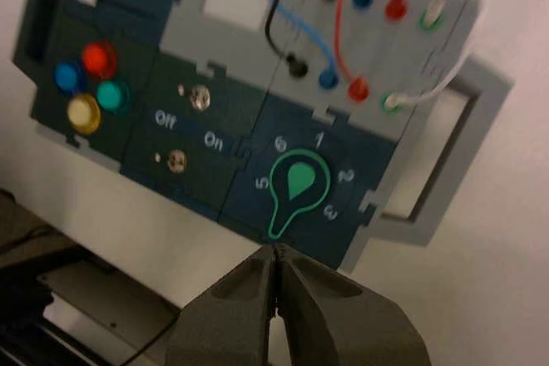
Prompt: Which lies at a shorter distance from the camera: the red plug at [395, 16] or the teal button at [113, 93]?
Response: red plug

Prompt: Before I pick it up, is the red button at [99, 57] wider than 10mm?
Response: Yes.

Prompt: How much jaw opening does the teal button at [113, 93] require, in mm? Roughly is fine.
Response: 27

